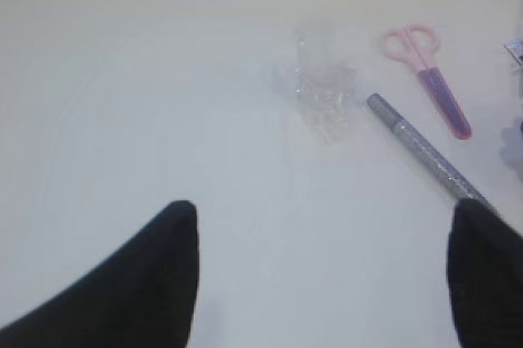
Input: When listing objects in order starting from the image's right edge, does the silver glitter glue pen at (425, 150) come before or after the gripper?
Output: Before
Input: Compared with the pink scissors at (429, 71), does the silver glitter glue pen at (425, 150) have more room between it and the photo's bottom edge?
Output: No
